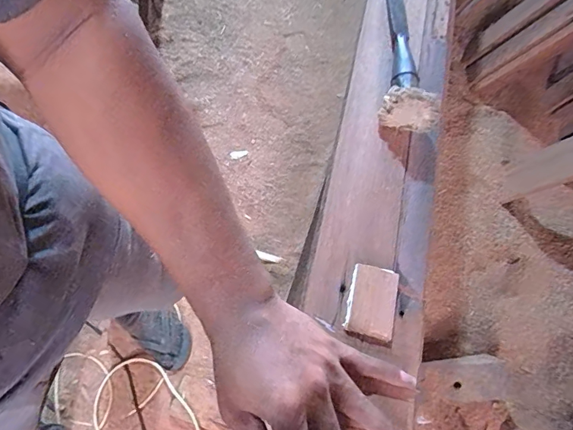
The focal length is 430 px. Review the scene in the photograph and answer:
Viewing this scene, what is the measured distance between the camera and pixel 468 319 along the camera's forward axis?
95.8 centimetres

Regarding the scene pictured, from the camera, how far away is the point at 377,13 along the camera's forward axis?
0.536 meters

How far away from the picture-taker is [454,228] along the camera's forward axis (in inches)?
38.86

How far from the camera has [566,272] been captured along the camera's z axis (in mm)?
954

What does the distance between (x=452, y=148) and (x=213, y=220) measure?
889 mm

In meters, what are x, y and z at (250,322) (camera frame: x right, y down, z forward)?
(-0.027, 0.082, 0.324)

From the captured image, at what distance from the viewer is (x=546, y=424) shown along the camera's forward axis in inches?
34.01

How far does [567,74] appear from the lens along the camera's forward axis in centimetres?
100.7

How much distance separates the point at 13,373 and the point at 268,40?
4.534 feet

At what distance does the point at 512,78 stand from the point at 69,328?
45.64 inches

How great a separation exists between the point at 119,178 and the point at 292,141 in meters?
1.077

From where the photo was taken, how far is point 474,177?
1030mm

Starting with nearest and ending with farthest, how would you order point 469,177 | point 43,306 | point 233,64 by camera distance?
point 43,306, point 469,177, point 233,64

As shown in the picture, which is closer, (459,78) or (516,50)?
(516,50)

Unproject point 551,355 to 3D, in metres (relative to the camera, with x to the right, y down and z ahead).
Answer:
(0.564, 0.299, 0.909)

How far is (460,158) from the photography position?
3.420 feet

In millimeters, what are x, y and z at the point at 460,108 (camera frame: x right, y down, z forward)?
(474, -291, 1164)

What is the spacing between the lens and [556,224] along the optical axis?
1052 mm

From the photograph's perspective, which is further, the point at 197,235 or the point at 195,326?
the point at 195,326

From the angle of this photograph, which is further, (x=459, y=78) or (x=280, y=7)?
(x=280, y=7)

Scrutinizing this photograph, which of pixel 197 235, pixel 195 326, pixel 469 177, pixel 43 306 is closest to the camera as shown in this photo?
pixel 197 235

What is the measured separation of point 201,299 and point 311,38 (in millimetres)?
1368

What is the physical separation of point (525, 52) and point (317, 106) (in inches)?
23.22
